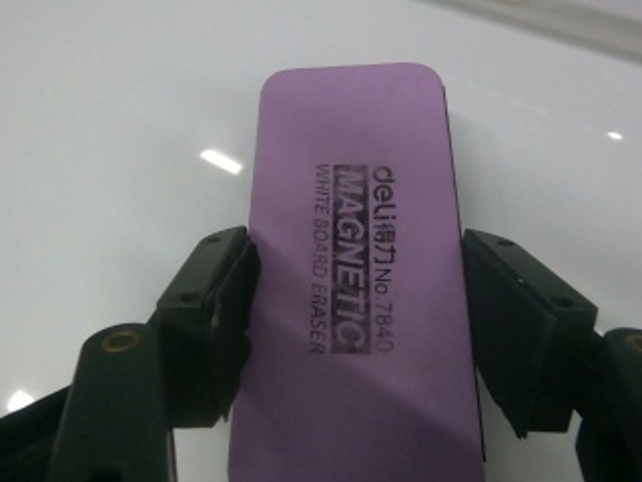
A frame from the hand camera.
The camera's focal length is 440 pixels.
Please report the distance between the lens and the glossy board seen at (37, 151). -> Looks like 6.2 in.
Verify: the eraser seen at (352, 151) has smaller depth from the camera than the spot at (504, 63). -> Yep
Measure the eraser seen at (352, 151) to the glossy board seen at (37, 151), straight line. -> I get 5.0 in.
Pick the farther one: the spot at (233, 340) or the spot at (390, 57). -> The spot at (390, 57) is further away.
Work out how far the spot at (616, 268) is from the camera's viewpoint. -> 5.0 in, roughly.
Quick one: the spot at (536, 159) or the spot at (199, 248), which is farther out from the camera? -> The spot at (536, 159) is the farther one.
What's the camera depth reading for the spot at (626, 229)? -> About 5.1 in.
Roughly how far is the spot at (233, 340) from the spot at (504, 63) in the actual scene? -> About 5.4 in apart.
